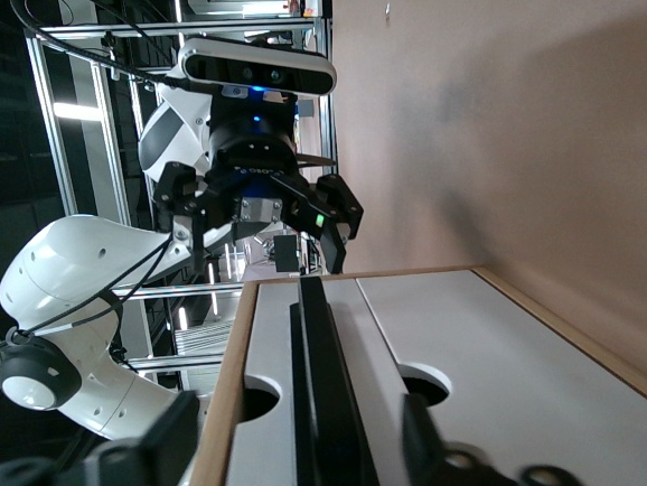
Estimate how far from the lens the spot at (234, 383) is.
18.9 centimeters
Is a handle visible? (Y/N)
Y
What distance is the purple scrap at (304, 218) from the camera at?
No purple scrap visible
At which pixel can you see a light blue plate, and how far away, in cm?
No light blue plate in view
Q: distance between the spot at (610, 288) and the spot at (353, 141)?
83.9 centimeters
